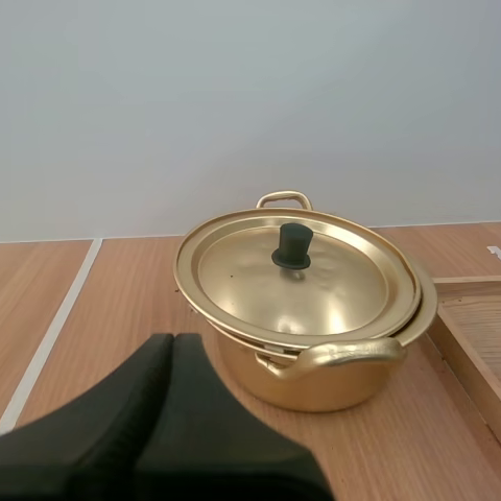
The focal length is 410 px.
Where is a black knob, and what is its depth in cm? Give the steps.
Pixel: (291, 256)
Opposite edges: (290, 268), (294, 223)
Size in the image = sqrt((294 - 290)^2 + (268 - 223)^2) = 45 px
Actual size: about 3.1 cm
Depth = focal length * actual size / size in the image = 410 * 3.1 / 45 = 28.2 cm
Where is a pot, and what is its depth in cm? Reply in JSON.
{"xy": [314, 305], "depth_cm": 25.2}
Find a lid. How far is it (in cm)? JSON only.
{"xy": [285, 277], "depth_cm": 27.5}
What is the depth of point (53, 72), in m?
0.41
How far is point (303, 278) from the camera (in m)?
0.27
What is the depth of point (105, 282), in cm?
42.0
